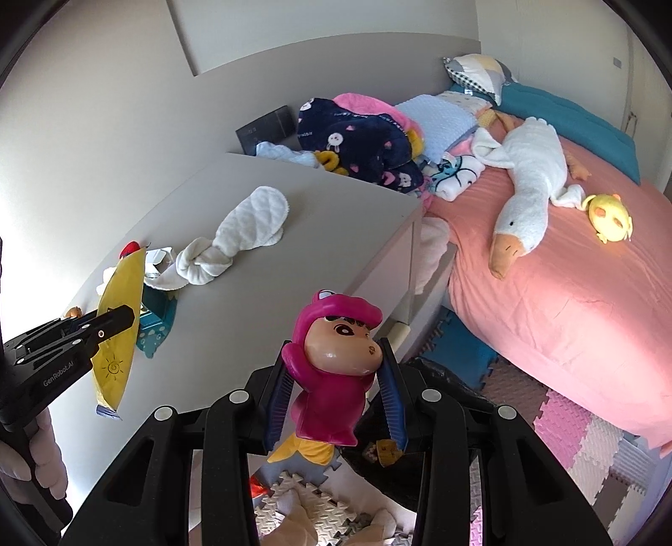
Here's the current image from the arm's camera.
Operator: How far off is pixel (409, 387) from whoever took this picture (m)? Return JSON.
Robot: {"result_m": 0.082}
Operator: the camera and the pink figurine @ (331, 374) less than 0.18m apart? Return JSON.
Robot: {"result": true}
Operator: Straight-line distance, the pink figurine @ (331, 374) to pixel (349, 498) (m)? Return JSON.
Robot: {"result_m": 0.889}
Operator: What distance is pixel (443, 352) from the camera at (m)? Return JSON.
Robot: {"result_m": 0.892}
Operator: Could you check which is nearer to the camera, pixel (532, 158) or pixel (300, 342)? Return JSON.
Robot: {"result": "pixel (300, 342)"}
